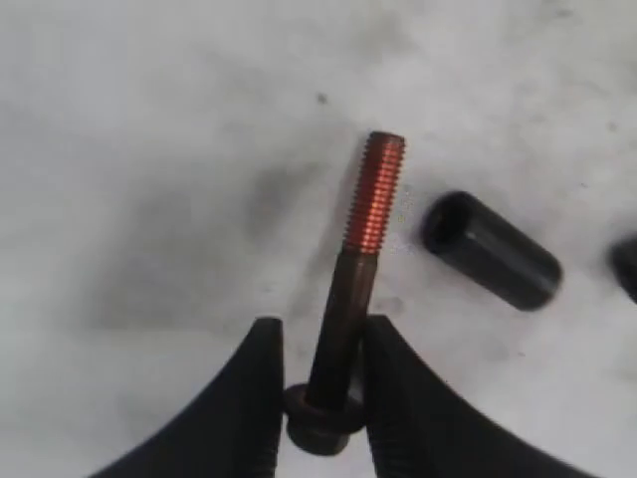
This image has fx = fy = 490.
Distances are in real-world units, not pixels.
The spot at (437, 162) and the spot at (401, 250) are 2.8 centimetres apart.
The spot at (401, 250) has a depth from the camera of 14.0 centimetres.
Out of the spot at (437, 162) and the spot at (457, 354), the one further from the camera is the spot at (457, 354).
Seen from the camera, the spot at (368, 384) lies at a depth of 10.3 centimetres.
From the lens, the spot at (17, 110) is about 10.7 centimetres away.
